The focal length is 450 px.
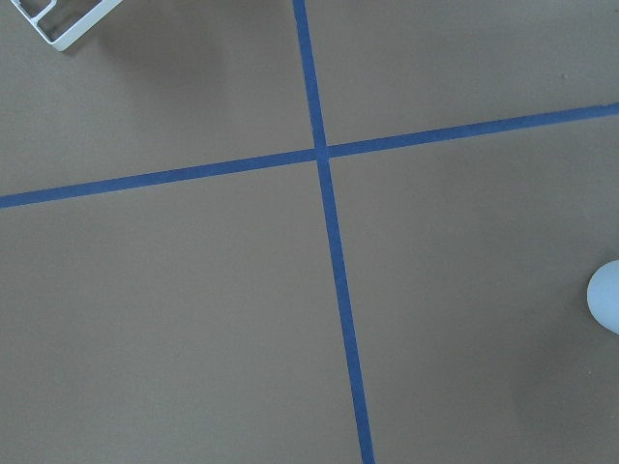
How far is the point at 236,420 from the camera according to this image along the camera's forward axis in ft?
1.198

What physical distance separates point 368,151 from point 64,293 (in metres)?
0.277

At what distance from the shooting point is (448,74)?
369 millimetres

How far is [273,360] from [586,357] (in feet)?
0.827

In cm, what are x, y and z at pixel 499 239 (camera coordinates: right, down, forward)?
(15.3, 0.4, 36.4)

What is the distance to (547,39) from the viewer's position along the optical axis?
1.206ft

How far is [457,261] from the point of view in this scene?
36.5 cm

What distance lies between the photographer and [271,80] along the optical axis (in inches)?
14.64

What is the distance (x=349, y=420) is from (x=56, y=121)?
1.134 ft

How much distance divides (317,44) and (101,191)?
217mm

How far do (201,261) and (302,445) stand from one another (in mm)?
170

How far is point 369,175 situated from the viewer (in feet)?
1.208

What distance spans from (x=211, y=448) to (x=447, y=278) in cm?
23.6

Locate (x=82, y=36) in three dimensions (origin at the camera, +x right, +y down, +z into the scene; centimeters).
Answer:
(-19.1, -16.7, 37.7)

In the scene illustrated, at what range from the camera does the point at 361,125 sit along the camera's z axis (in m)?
0.369

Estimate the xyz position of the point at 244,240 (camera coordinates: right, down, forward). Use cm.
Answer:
(-5.4, 0.5, 36.9)

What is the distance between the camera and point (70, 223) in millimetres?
373

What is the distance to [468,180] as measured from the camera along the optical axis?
0.366 metres
